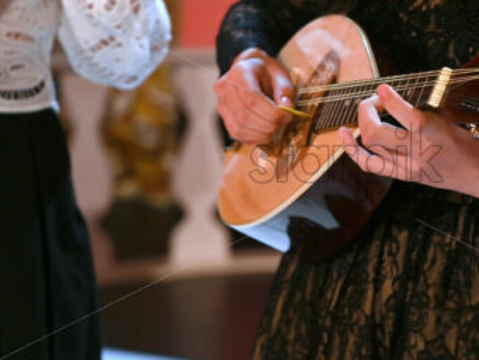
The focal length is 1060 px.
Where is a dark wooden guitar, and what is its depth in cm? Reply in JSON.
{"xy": [332, 97], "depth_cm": 119.7}
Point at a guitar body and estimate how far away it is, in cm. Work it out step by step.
Pixel: (312, 162)
Opposite edges: (284, 249), (340, 16)
Span in pixels = sqrt((340 - 284)^2 + (249 - 16)^2) = 240 px
Physical span ≈ 27.2 cm
Distance = focal length * physical span / span in pixels = 1060 * 27.2 / 240 = 120.1 cm
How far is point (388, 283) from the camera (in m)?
1.11
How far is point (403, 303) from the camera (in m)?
1.10
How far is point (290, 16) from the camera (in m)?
1.36
